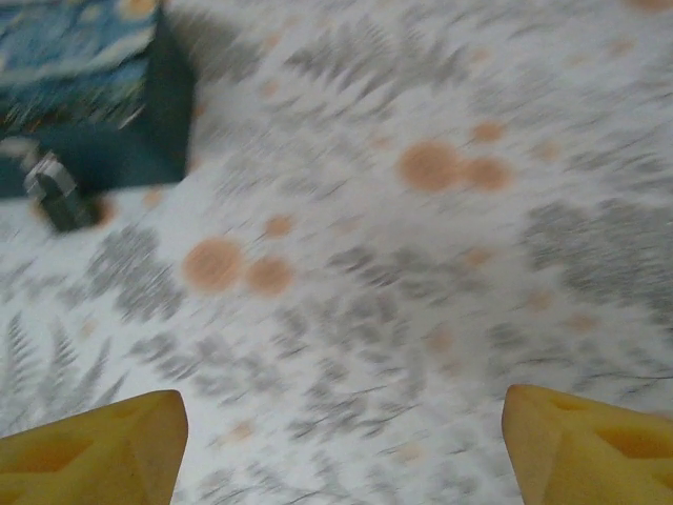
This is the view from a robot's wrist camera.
- Looking at this photo, is point x=405, y=52 or point x=614, y=172 farther from where the picture was taken?
= point x=405, y=52
- Please tell me the depth of point x=582, y=328 as seen from the camera. (in inches) Number only.
= 10.0
- Which of point x=439, y=276 and point x=358, y=81 is at the front, depth-wise?
= point x=439, y=276
- is point x=597, y=264 closer than 20 inches to the camera
= yes
